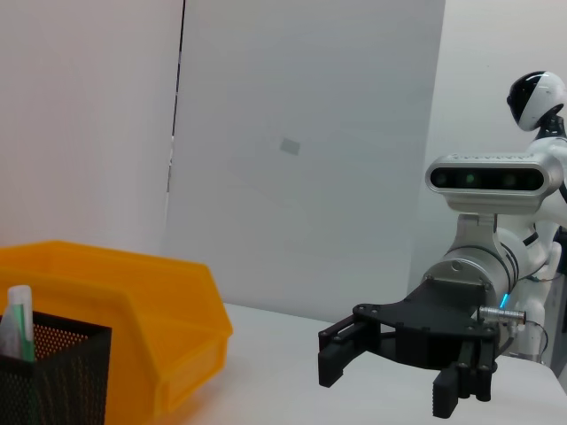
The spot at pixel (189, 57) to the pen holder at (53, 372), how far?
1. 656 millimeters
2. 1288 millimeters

1. 656 millimeters

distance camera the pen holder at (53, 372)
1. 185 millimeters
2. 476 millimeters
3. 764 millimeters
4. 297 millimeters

4. 297 millimeters

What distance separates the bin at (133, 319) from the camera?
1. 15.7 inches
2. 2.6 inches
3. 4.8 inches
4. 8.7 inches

1. 15.7 inches

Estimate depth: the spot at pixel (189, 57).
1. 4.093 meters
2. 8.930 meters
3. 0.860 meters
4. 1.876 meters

3. 0.860 meters

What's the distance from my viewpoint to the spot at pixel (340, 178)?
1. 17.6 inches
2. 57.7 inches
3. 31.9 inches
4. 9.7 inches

3. 31.9 inches

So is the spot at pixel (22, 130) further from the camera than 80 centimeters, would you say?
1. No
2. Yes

1. No

